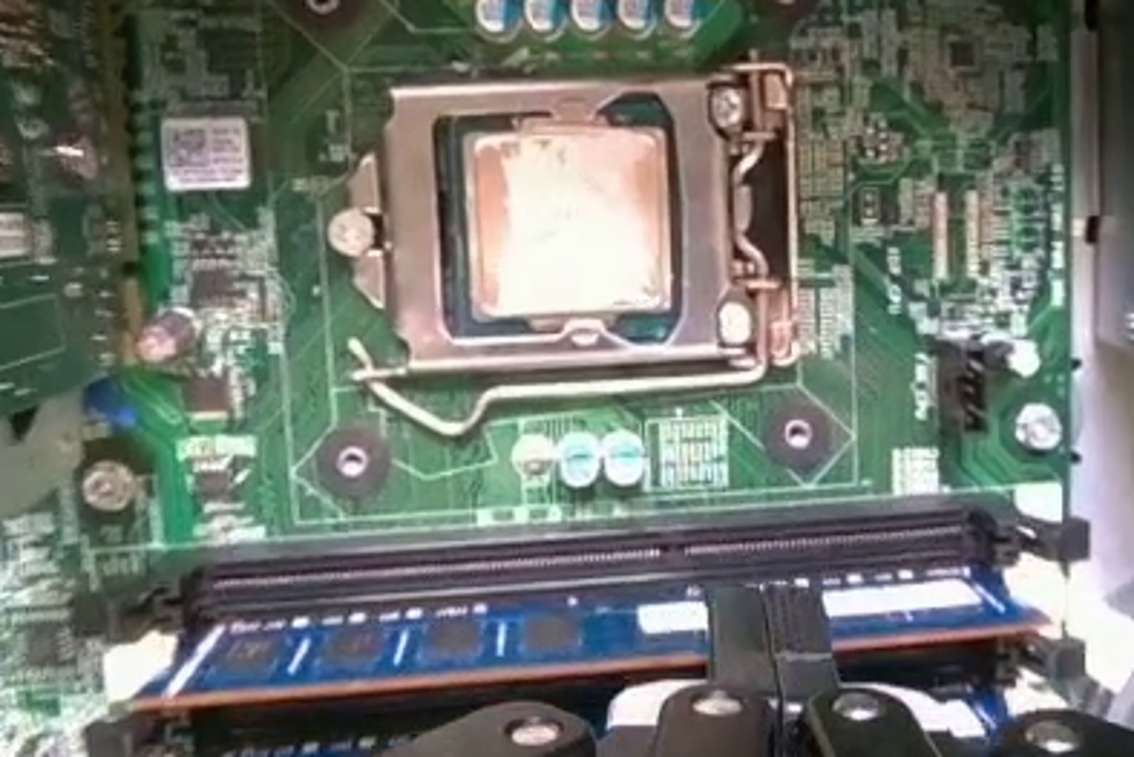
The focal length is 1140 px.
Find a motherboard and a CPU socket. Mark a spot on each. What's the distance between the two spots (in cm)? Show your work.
Motherboard: pixel (444, 84), depth ≈ 18.1 cm
CPU socket: pixel (559, 228), depth ≈ 18.4 cm
Offset in the image plane ≈ 2.9 cm
Depth offset = 18.4 - 18.1 = 0.3 cm
Total distance = √(offset in the image plane² + depth offset²) = √(2.9² + 0.3²) = 2.9 cm
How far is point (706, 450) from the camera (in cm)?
19.5
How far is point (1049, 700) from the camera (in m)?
0.186
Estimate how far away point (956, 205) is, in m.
0.196
